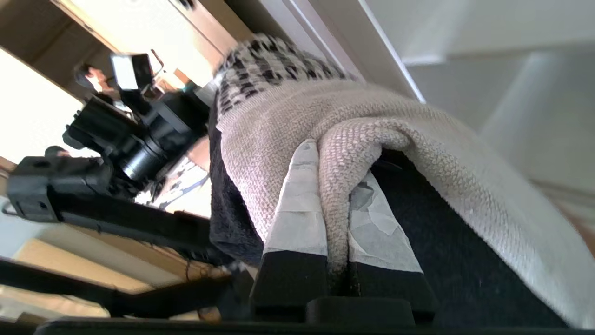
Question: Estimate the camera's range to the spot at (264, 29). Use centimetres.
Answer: That's 70.6 cm.

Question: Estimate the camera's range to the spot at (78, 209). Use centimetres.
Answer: That's 53.8 cm.

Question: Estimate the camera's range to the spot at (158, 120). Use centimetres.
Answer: That's 39.3 cm.

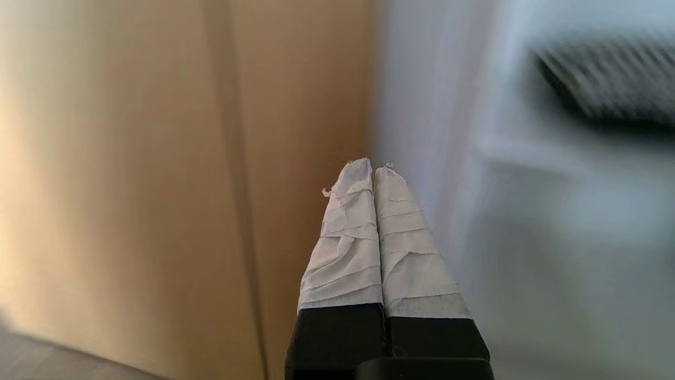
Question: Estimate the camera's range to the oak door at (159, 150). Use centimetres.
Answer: That's 44.3 cm.

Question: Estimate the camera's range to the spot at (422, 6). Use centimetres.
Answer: That's 43.6 cm.

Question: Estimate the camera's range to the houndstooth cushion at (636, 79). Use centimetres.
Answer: That's 55.1 cm.

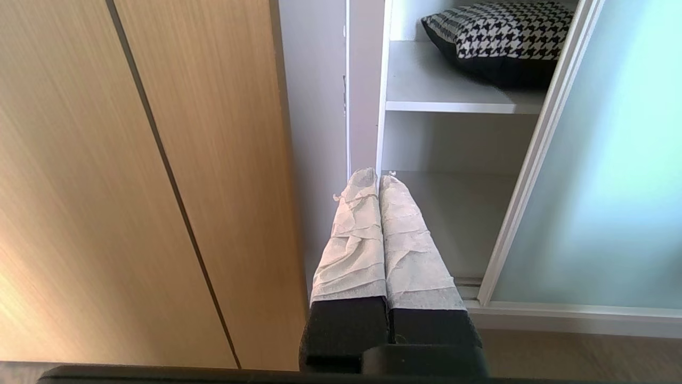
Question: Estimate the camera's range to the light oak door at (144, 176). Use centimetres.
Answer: That's 41.7 cm.

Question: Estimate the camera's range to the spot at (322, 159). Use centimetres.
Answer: That's 56.4 cm.

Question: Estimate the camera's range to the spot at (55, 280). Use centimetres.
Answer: That's 54.3 cm.

